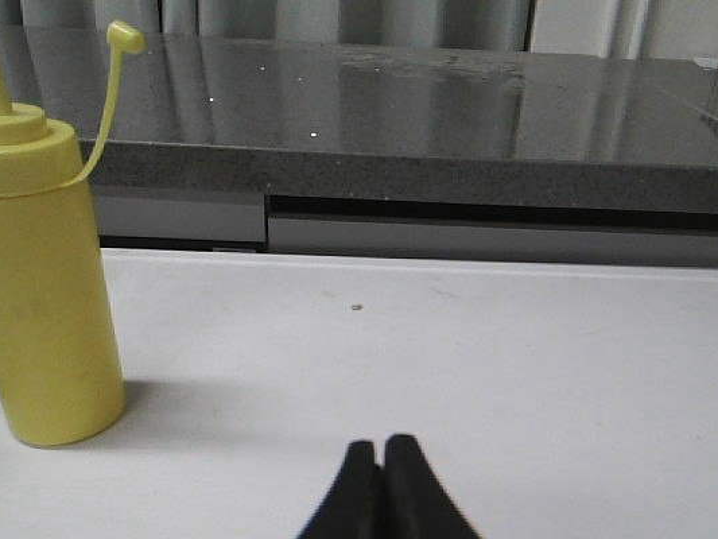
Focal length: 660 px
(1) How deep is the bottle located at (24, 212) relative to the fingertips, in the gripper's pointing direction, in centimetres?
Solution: 19.0 cm or so.
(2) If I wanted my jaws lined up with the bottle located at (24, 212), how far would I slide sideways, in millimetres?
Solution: It's 161 mm left.
